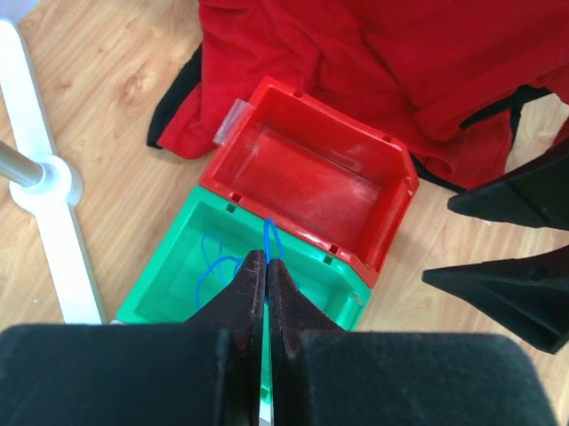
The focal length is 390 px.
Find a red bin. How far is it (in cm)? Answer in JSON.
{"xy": [310, 169], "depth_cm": 40.7}
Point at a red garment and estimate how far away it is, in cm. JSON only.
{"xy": [407, 62], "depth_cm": 37.5}
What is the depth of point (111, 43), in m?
0.424
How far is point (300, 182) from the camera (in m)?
0.403
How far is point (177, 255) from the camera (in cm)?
32.9
